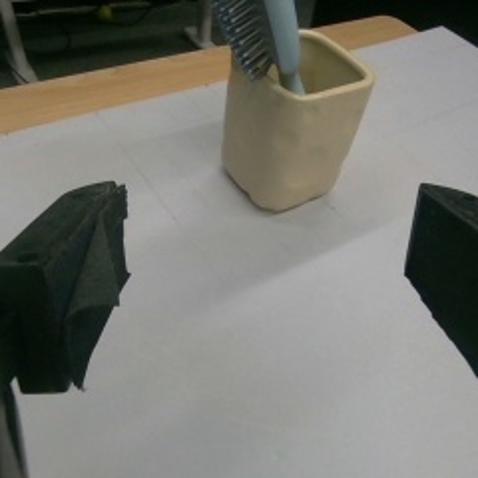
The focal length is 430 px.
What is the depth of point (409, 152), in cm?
42.7
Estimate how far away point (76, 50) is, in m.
1.76
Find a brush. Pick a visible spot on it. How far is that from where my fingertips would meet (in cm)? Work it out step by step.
Where the fingertips would meet: pixel (264, 220), depth ~ 10.8 cm
Brush: pixel (257, 22), depth ~ 23.6 cm
Ahead = object depth - fingertip depth = 23.6 - 10.8 = 12.8 cm
Right of the fingertips ~ 0.2 cm
Down from the fingertips ~ -11.4 cm
Straight-line distance = sqrt(ahead**2 + right**2 + down**2) = sqrt(12.8**2 + 0.2**2 + (-11.4)**2) = 17.1 cm
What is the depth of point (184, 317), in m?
0.28
